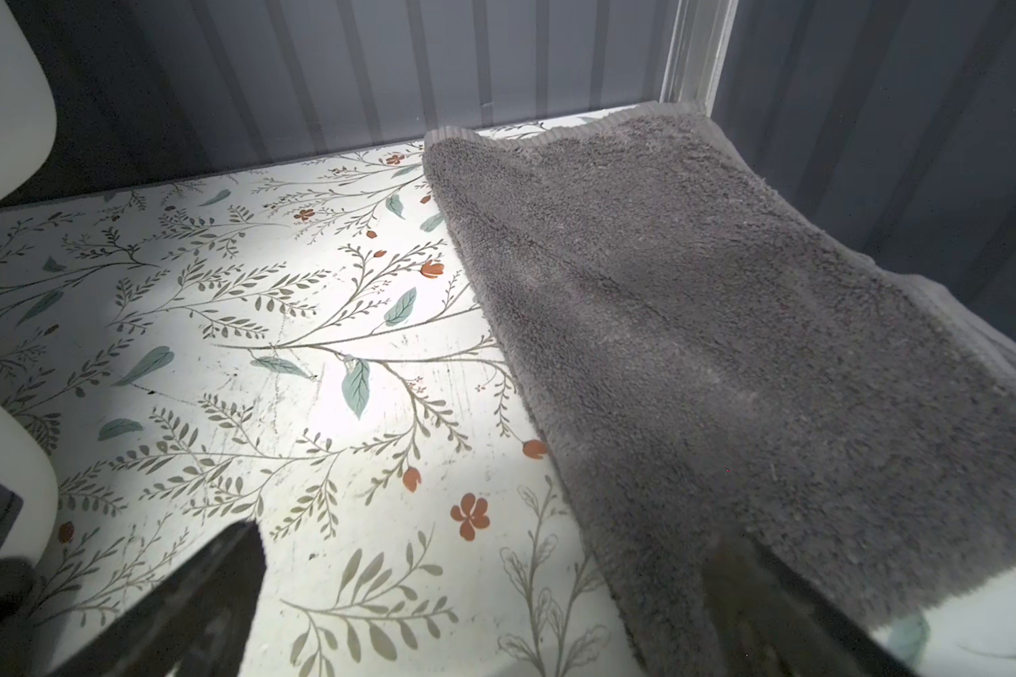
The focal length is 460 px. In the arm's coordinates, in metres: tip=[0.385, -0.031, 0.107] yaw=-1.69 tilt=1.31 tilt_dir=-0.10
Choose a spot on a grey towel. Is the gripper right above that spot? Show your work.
Grey towel: at (781, 390)
Going straight down, the gripper lands at: (498, 662)
Error right in the picture ≈ 0.121 m
Error up in the picture ≈ 0.076 m
Picture right, in the arm's axes = (cos(yaw), sin(yaw)) = (cos(-1.69), sin(-1.69)) = (-0.119, -0.993)
Picture up, in the arm's axes = (-sin(yaw), cos(yaw)) = (0.993, -0.119)
Move = error right * picture right + error up * picture up = 0.121 * (-0.119, -0.993) + 0.076 * (0.993, -0.119) = (0.061, -0.129) m
New position = tip + move = (0.385, -0.031) + (0.061, -0.129) = (0.446, -0.160) m
Distance to move = sqrt(0.061^2 + (-0.129)^2) = 0.143 m
Lined up (within 0.02 m)? 0.143 >= 0.02, so no
